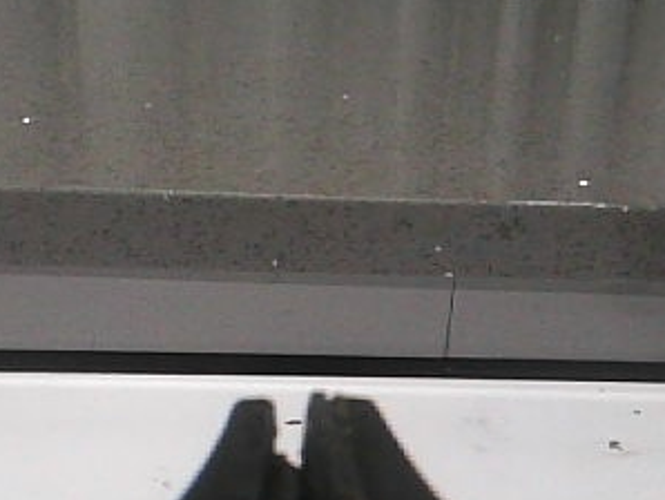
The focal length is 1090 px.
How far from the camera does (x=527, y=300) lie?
545 millimetres

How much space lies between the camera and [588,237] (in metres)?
0.522

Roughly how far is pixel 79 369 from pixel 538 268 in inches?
9.06

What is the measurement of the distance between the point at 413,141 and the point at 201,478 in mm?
509

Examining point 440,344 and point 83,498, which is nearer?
point 83,498

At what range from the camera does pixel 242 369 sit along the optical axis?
549mm

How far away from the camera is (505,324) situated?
552 millimetres

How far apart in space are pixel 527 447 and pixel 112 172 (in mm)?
233

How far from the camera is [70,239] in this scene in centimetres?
51.0

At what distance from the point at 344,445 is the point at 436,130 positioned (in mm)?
532

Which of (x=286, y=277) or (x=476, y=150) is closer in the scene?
(x=286, y=277)

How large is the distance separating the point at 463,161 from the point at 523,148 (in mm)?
50

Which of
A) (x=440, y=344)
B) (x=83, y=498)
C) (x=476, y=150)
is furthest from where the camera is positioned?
(x=476, y=150)

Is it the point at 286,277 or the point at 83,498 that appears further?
the point at 286,277

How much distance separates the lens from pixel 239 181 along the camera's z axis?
1.714 feet

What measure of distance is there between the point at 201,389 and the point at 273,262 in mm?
71

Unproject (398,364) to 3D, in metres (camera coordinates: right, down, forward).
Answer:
(0.033, 0.058, 0.558)

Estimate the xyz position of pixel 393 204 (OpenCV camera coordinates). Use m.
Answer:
(0.029, -0.021, 0.511)

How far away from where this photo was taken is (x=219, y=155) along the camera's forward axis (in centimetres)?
56.2

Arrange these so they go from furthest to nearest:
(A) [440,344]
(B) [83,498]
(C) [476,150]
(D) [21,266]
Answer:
(C) [476,150] → (A) [440,344] → (D) [21,266] → (B) [83,498]

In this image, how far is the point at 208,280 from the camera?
529 mm

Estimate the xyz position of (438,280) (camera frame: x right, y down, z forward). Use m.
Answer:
(0.052, 0.015, 0.536)

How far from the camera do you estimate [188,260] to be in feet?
1.700
